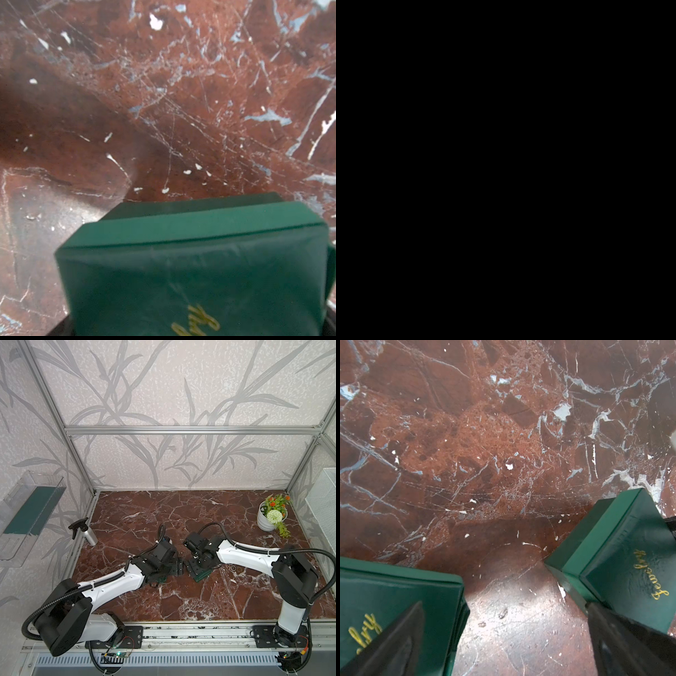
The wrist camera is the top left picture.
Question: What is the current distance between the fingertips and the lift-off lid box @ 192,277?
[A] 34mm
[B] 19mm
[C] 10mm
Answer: A

